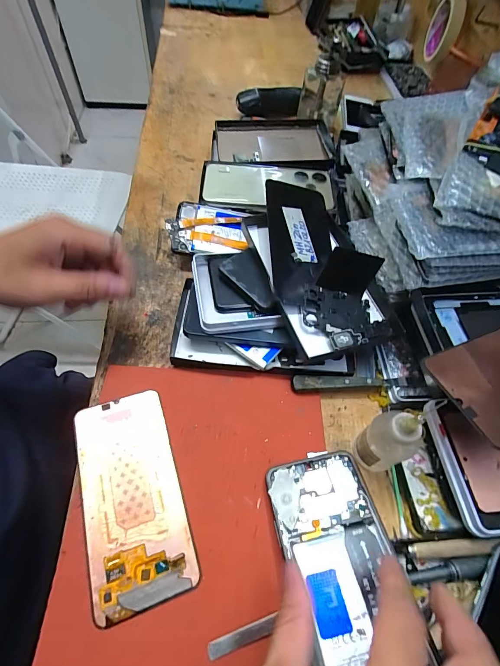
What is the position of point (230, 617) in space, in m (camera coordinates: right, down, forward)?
(-0.013, 0.195, 0.227)

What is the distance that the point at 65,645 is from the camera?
0.698 feet

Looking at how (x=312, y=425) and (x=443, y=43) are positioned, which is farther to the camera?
(x=443, y=43)

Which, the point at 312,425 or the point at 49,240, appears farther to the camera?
the point at 312,425

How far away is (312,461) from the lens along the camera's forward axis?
0.920 feet

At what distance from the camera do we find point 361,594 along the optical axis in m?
0.22

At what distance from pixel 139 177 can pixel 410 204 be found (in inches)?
14.94

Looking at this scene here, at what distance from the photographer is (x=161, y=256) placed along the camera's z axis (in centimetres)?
40.6

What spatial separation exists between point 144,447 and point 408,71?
0.81 metres

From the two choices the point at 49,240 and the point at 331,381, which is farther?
the point at 331,381

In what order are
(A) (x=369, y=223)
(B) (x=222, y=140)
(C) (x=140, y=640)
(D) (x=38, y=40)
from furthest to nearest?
(D) (x=38, y=40), (B) (x=222, y=140), (A) (x=369, y=223), (C) (x=140, y=640)

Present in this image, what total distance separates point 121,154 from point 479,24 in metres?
1.50

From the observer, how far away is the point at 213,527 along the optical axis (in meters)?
0.26

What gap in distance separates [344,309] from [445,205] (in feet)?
0.38

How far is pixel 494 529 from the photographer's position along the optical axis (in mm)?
230

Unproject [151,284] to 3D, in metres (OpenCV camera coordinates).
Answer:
(-0.113, -0.056, 0.382)

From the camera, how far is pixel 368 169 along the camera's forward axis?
0.33 metres

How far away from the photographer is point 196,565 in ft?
0.80

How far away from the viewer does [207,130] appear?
1.809ft

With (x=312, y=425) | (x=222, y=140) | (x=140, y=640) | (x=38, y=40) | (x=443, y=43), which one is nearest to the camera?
(x=140, y=640)

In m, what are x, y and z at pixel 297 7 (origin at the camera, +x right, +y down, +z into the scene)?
(0.117, -0.793, 0.809)

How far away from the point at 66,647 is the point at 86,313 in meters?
1.04

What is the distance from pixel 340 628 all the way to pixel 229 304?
0.859 ft
